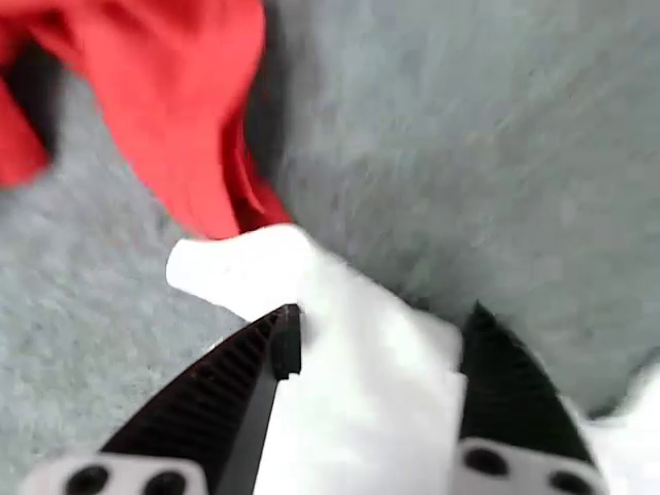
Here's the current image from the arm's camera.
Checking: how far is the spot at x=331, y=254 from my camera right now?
155 millimetres

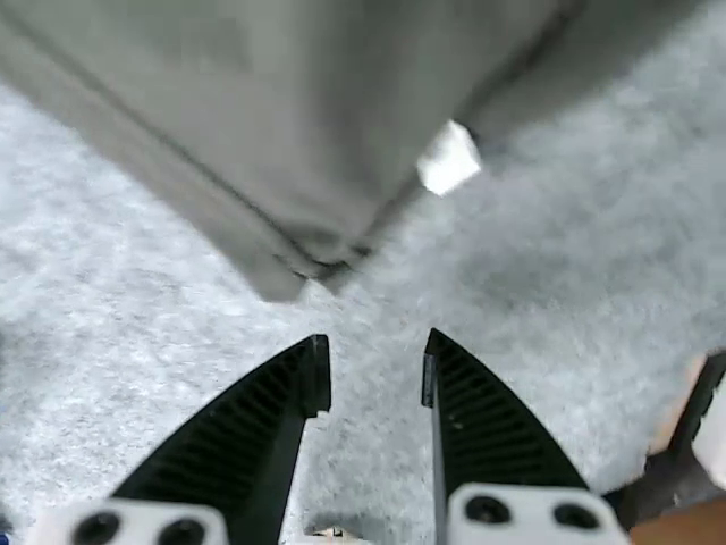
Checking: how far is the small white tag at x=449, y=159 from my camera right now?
165 millimetres

